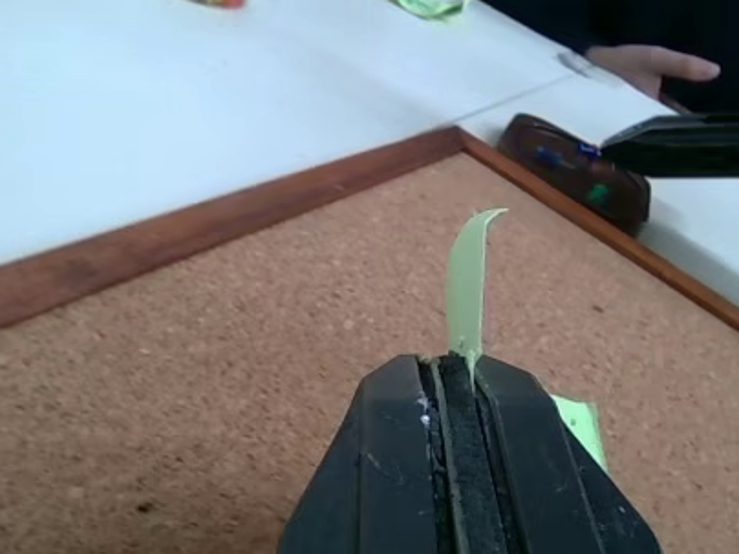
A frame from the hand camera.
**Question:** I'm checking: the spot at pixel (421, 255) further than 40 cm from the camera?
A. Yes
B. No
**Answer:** B

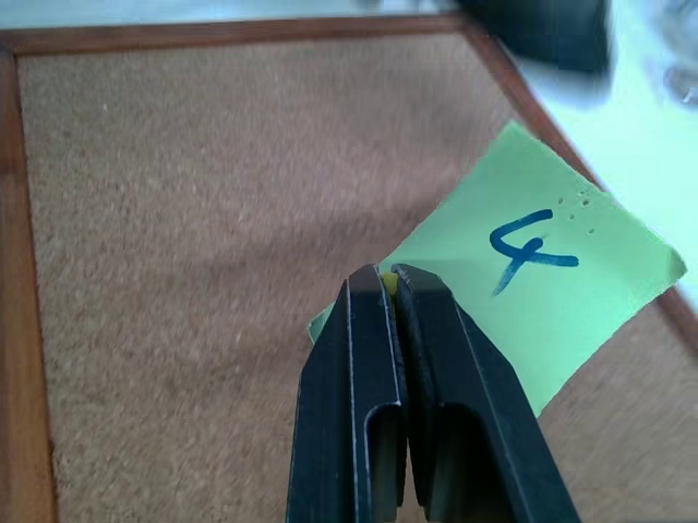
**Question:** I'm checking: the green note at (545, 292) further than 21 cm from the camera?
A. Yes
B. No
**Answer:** B

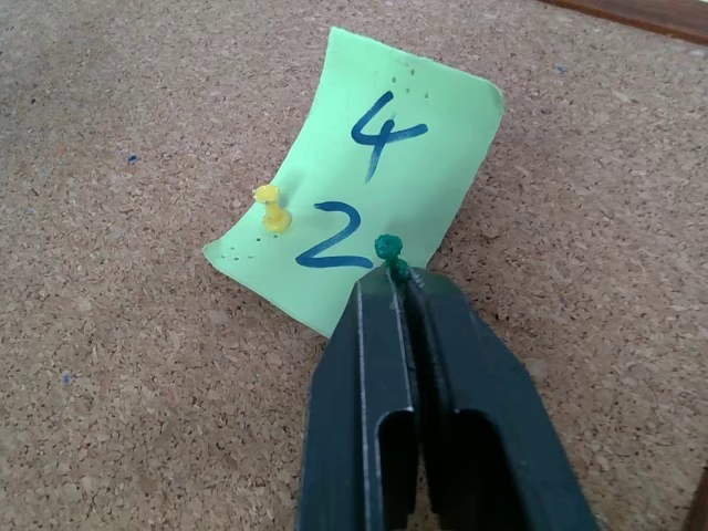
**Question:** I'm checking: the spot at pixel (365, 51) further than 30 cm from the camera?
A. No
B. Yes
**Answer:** A

